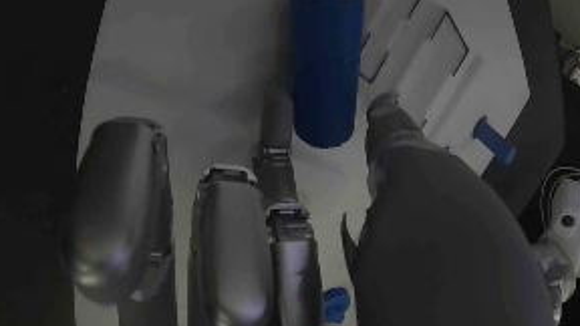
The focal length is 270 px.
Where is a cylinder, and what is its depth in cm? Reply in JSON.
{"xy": [327, 13], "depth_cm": 9.7}
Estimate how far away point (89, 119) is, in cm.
9.7
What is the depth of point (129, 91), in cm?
10.1
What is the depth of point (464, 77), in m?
0.196
